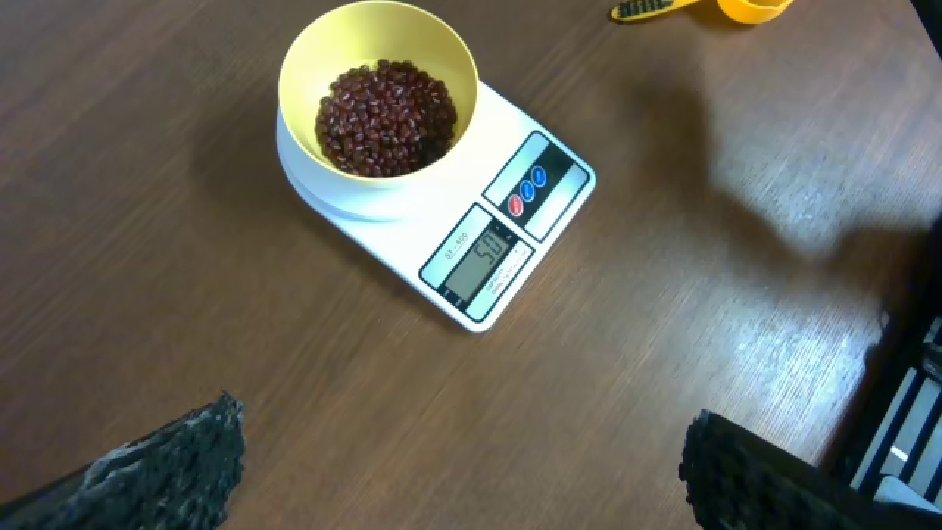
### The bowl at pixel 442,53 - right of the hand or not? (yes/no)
no

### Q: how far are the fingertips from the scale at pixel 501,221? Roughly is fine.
10 inches

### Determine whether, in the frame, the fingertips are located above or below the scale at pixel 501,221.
below

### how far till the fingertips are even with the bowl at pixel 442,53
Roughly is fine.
11 inches

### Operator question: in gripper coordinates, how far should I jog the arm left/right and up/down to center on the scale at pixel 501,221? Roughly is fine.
right: 1 inch / down: 2 inches

